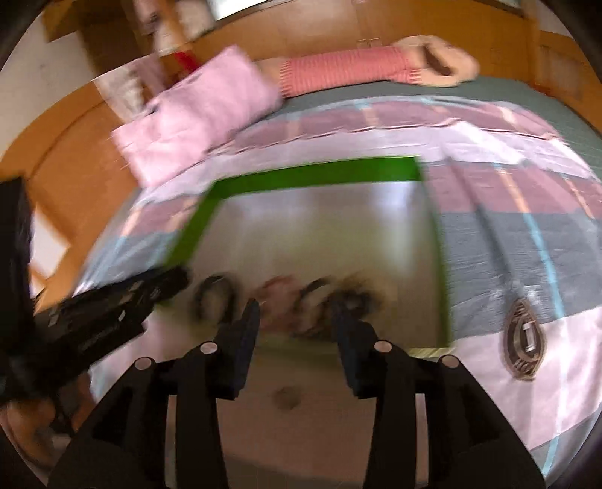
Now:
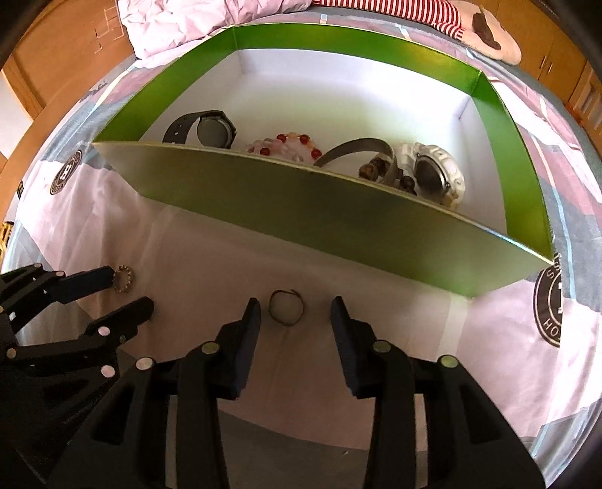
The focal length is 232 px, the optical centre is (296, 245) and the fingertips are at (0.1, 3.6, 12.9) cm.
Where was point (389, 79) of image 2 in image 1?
[348, 194]
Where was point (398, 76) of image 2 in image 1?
[354, 190]
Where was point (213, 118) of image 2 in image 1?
[220, 279]
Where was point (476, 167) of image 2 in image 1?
[422, 257]
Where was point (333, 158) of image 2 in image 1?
[307, 292]
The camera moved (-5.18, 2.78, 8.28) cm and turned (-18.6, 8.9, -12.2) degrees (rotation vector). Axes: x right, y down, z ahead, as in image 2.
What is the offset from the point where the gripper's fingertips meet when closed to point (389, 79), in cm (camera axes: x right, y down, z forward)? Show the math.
Same point in image 1: (348, 194)
Lens distortion: too large to triangulate
Depth ≈ 18.1 cm
Right of the camera ≈ 9.6 cm
Down from the camera ≈ -17.3 cm
From the fingertips = (right, down, depth) - fingertips = (9.6, -17.3, 18.1) - (0.1, 3.6, 12.9) = (9.5, -20.9, 5.2) cm
Between the fingers? no
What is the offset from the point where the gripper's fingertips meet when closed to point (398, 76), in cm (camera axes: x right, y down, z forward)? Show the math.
Same point in image 1: (354, 190)
Lens distortion: too large to triangulate
Depth ≈ 17.3 cm
Right of the camera ≈ 10.4 cm
Down from the camera ≈ -17.2 cm
From the fingertips = (right, down, depth) - fingertips = (10.4, -17.2, 17.3) - (0.1, 3.6, 12.9) = (10.3, -20.8, 4.4) cm
Between the fingers? no
